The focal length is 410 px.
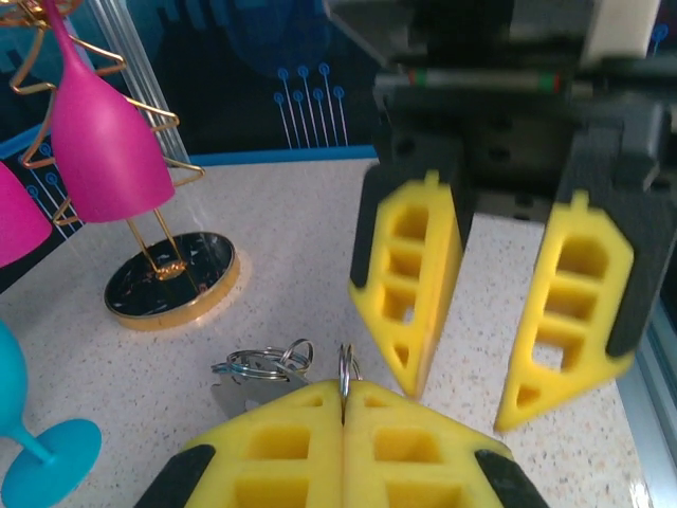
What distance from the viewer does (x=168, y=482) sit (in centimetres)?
5.7

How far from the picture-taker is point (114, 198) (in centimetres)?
32.2

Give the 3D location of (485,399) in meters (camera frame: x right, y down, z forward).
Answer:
(0.111, 0.111, 0.311)

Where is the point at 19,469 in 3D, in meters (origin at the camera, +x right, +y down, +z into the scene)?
(-0.257, 0.174, 0.329)

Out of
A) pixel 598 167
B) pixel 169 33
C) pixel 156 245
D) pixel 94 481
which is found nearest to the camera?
pixel 598 167

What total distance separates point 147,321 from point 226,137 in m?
0.472

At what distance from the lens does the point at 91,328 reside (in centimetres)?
45.5

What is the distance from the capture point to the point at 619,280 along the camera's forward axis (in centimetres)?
9.6

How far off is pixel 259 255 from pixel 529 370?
0.433 metres

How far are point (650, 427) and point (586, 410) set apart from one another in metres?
0.039

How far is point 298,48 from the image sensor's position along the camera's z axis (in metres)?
0.655

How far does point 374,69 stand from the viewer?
2.115ft

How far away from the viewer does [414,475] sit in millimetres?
60

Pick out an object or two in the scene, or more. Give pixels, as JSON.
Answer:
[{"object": "flat key", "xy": [235, 398]}, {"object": "thin wire ring", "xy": [346, 368]}]

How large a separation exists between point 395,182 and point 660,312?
0.348 meters

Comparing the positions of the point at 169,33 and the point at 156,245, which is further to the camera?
the point at 169,33

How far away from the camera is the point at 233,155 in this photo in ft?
2.619

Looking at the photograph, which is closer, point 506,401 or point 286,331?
point 506,401
